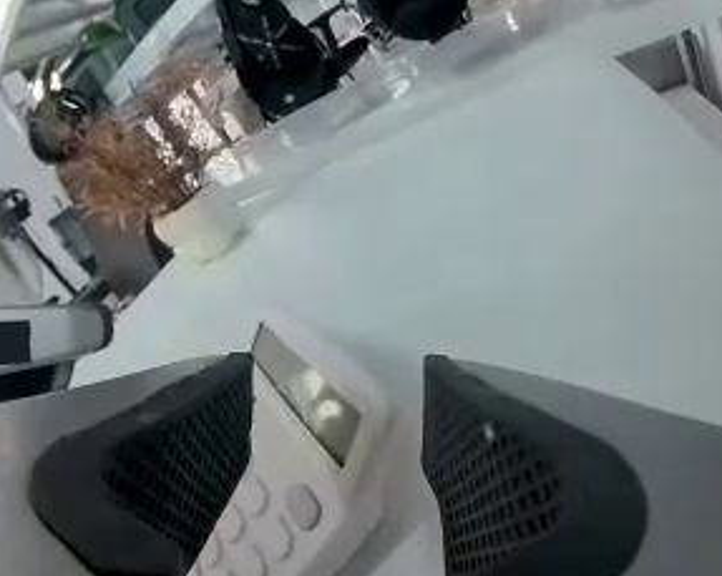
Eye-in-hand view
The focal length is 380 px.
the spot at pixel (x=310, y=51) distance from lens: 21.5 inches.
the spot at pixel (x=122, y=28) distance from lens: 31.2 inches.
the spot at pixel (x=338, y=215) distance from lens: 14.5 inches.
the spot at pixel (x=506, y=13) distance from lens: 30.1 inches.
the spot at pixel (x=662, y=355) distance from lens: 4.9 inches.
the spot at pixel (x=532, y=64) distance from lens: 18.0 inches.
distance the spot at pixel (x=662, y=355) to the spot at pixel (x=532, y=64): 19.5 inches.
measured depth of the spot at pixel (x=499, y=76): 19.0 inches.
